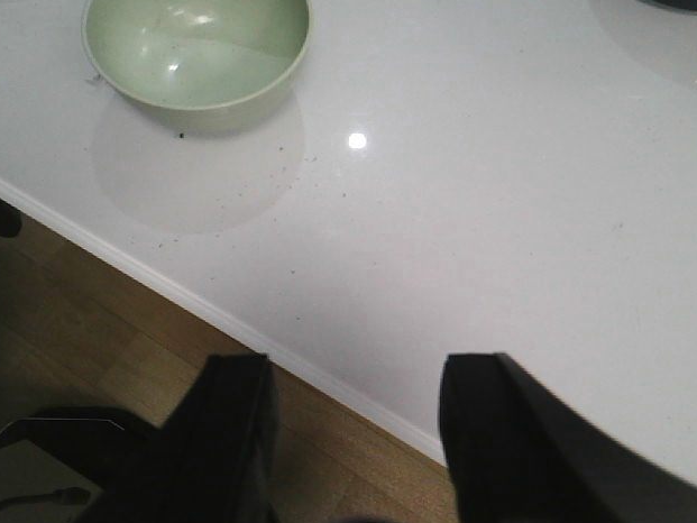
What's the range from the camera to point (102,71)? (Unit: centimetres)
30.6 centimetres
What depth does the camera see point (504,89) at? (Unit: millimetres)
391 millimetres
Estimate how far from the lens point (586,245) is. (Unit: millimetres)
349 millimetres
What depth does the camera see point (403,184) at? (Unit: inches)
14.0 inches
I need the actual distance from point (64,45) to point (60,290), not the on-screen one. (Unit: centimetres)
77.7 centimetres
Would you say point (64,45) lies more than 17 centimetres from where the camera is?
yes
